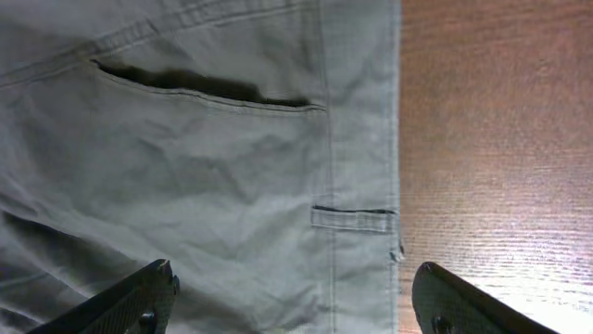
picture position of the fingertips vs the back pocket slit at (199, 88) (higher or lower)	lower
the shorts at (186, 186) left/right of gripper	left
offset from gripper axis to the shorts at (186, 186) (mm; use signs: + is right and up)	(-88, -46)
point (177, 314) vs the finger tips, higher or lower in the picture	lower
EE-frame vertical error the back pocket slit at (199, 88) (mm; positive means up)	+30
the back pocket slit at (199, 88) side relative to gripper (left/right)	left
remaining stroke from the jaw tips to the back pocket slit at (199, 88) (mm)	159
